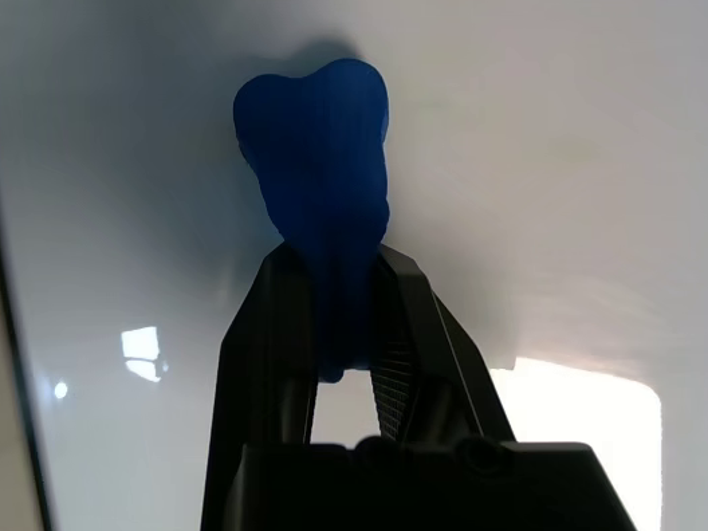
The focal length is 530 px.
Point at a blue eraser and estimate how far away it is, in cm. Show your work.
Pixel: (314, 160)
Opposite edges: (304, 76), (362, 361)
Apparent span = √((362 − 304)² + (361 − 76)²) = 291 px
Actual span ≈ 7.1 cm
Depth = focal length × actual span ÷ apparent span = 530 × 7.1 ÷ 291 = 12.9 cm
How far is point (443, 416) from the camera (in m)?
0.092
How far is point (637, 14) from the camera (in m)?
0.141
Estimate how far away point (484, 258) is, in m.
0.161
